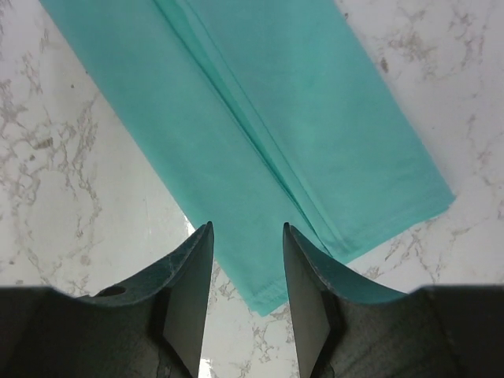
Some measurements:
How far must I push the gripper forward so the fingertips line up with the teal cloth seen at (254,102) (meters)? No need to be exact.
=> 0.17 m
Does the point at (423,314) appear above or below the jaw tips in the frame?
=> below
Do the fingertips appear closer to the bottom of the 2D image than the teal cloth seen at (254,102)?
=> yes
